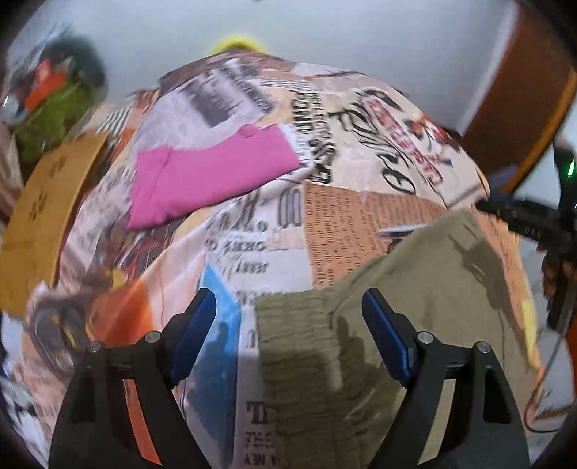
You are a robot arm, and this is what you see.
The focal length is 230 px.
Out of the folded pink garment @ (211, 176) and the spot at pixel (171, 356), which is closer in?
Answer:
The spot at pixel (171, 356).
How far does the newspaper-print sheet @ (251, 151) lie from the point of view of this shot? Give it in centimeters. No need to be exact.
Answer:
30 cm.
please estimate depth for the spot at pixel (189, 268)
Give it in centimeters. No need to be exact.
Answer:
21 cm.
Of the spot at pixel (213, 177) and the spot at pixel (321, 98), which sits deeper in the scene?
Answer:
The spot at pixel (321, 98).
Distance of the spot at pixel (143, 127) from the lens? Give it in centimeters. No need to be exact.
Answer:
37 cm.
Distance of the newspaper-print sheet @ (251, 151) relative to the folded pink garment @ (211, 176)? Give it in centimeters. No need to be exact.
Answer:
7 cm.
